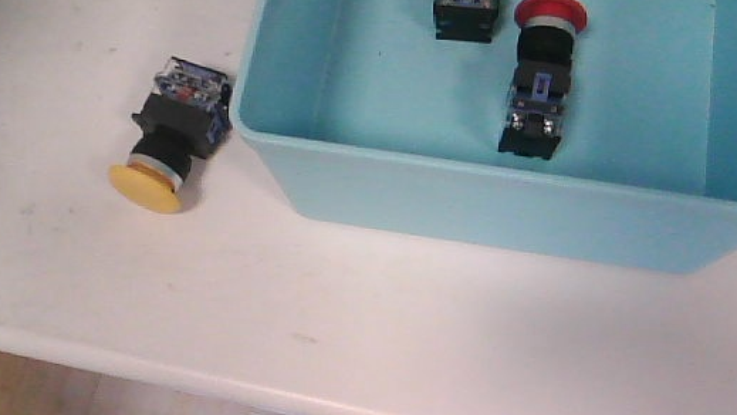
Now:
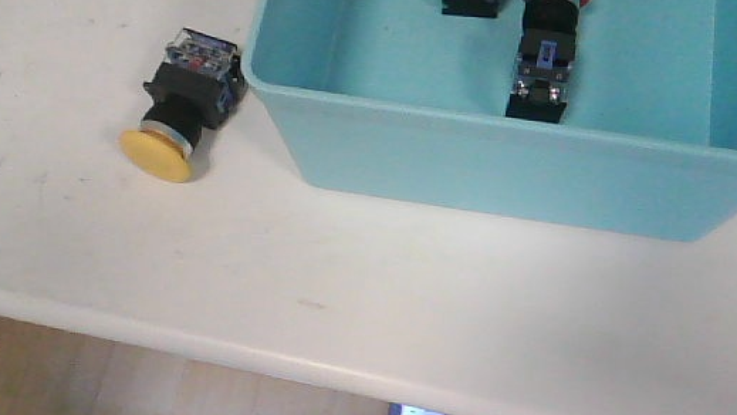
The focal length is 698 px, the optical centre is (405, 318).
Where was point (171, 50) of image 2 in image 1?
[159, 80]
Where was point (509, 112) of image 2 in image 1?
[502, 146]
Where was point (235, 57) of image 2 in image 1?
[225, 86]
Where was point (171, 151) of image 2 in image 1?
[160, 185]
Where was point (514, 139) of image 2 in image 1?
[504, 186]
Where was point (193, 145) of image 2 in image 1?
[183, 177]
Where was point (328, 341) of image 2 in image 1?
[320, 377]
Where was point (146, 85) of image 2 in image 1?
[135, 117]
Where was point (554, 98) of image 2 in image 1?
[549, 131]
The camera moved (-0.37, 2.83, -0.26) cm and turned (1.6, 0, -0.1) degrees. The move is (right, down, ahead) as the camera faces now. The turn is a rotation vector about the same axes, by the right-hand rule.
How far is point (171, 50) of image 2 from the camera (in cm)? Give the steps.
Match in image 1: (159, 80)
Lens distortion: small
Corrected for the turn = (159, 80) rotated by (-1.6, 0, 0.1) degrees = (162, 101)
Disparity in y = 101 - 50 = 51 px
Pixels from centre = 101 - 318 = -217 px
Depth = (focal length * move down - pixels from centre * move ahead) / disparity = (698 * 2.83 - (-217) * (-0.26)) / 51 = (1975.34 - 56.42) / 51 = 1918.92 / 51 = 37.6 cm
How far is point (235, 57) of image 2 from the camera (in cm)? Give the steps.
Match in image 1: (225, 86)
Lens distortion: small
Corrected for the turn = (225, 86) rotated by (-1.6, 0, 0.1) degrees = (227, 107)
Disparity in y = 107 - 57 = 50 px
Pixels from centre = 107 - 318 = -211 px
Depth = (focal length * move down - pixels from centre * move ahead) / disparity = (698 * 2.83 - (-211) * (-0.26)) / 50 = (1975.34 - 54.86) / 50 = 1920.48 / 50 = 38.4 cm
